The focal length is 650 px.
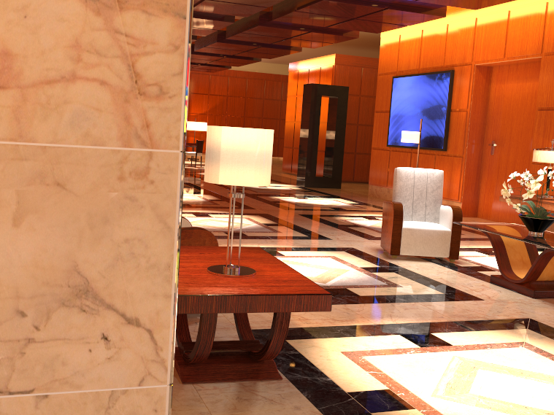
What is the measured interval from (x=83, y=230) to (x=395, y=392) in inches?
88.4

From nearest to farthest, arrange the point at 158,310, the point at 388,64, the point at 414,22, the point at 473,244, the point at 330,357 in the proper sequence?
the point at 158,310
the point at 330,357
the point at 473,244
the point at 414,22
the point at 388,64

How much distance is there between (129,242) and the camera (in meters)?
1.56

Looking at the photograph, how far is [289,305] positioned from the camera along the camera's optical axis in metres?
2.94

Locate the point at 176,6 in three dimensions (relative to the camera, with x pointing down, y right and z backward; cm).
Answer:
(-48, -24, -153)

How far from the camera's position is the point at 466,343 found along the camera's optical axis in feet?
13.7

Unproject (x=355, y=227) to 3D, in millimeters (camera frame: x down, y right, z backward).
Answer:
(280, 1118, -9281)

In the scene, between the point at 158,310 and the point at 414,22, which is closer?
the point at 158,310

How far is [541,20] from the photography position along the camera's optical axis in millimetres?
9822

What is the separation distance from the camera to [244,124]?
27.0 meters

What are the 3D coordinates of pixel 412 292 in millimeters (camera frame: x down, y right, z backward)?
(711, 1133, -5512)

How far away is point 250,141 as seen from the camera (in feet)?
10.1

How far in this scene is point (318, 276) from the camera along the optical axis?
230 inches

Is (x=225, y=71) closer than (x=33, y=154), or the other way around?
(x=33, y=154)

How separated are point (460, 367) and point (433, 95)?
30.2 ft

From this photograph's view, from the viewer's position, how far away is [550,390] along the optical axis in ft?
11.5

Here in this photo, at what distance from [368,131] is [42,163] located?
56.6ft

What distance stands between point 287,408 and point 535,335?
228 centimetres

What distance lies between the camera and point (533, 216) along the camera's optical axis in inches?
236

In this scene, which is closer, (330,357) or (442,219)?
(330,357)

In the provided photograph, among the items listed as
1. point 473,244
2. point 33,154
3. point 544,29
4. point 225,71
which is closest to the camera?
point 33,154

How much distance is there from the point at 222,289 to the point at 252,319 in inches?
58.2

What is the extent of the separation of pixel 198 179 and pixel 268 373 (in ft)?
42.5
